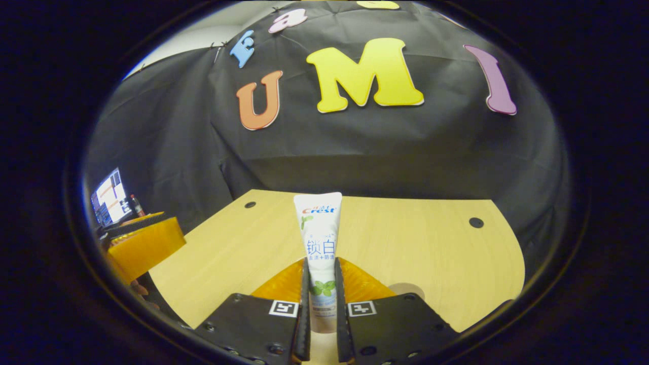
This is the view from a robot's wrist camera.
### Does the gap between the lens and pixel column 400, row 235 exceed 80 centimetres?
no

### How far does pixel column 393, row 235 lie from the point of view of this shot in centimetres? No need to be exact.
35 centimetres

### Guess how far pixel column 406, row 143 is from the lens. Measure in centimetres. No need to be exact.
44 centimetres

### Is the camera closer to pixel column 279, row 186 than to pixel column 292, row 201?
no

